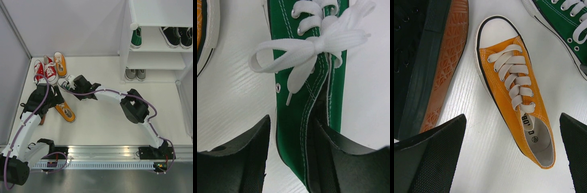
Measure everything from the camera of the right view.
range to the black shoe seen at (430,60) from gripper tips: 4.6 in
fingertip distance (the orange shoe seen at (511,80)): 3.5 in
